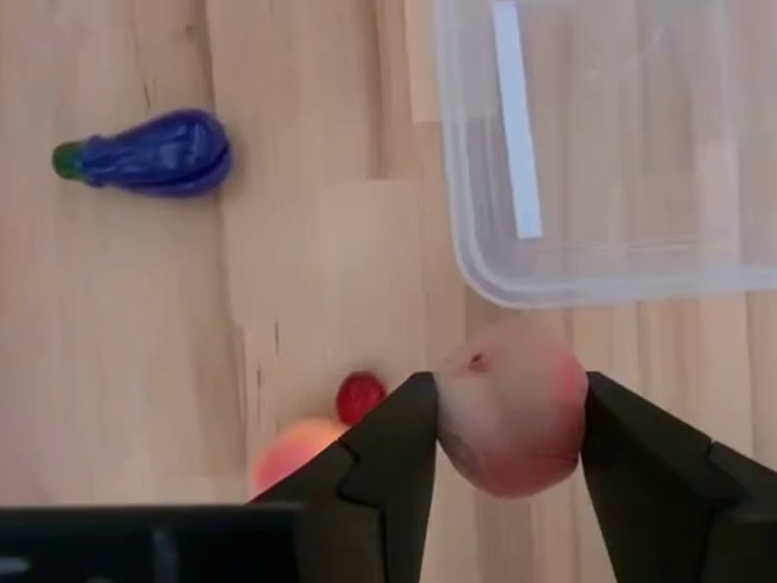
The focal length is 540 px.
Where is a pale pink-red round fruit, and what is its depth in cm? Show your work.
Position in the image: (511, 408)
Opposite edges: (505, 324), (522, 495)
Span in the image = sqrt((522 - 505)**2 + (495 - 324)**2) = 172 px
Real span ~ 3.3 cm
Distance = focal length * real span / span in the image = 540 * 3.3 / 172 = 10.4 cm
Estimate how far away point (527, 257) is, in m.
0.268
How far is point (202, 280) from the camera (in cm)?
25.8
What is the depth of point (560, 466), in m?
0.100
